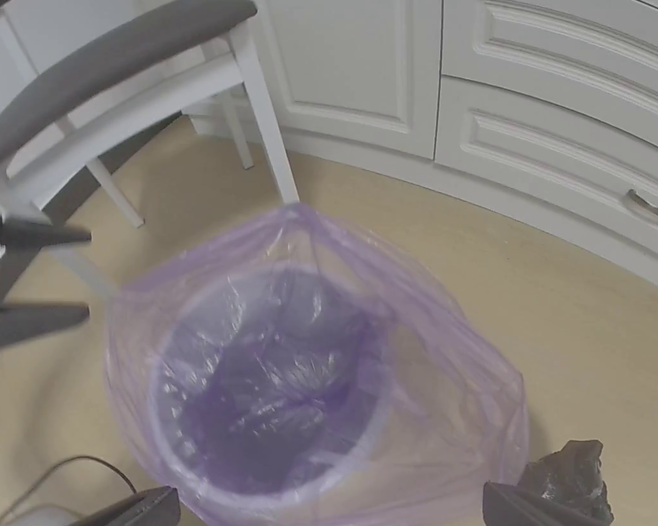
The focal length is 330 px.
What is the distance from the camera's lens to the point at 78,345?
0.615 m

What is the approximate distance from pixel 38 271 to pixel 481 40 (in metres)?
1.210

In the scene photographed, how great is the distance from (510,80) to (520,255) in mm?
310

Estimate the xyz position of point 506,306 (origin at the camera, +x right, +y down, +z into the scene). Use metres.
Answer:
(0.304, 0.066, 0.526)

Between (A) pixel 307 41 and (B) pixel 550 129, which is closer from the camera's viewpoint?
(B) pixel 550 129

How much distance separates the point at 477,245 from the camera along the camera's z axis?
61.3 centimetres

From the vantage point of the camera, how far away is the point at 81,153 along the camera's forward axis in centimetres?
32.7

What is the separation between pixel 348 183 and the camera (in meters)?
0.773

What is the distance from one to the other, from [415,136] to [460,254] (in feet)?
0.791

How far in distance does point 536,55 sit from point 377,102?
0.298 meters

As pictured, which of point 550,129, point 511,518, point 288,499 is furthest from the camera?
point 550,129

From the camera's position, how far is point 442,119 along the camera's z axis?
22.44 inches

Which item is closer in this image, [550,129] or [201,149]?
[550,129]

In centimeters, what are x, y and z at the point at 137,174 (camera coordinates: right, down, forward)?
(-61.3, -30.5, 98.9)

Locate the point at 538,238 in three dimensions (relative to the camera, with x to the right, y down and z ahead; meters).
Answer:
(0.414, -0.062, 0.604)

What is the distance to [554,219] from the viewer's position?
57.5 centimetres

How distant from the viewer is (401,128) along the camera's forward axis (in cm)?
63.4

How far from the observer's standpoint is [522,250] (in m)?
0.592

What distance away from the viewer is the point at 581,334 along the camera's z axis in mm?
471

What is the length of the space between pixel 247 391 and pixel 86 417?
461mm

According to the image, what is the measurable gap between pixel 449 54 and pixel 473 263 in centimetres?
35.5

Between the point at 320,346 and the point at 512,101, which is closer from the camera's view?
the point at 320,346

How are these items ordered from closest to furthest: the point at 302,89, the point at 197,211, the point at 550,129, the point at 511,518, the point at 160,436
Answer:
the point at 511,518, the point at 160,436, the point at 550,129, the point at 302,89, the point at 197,211
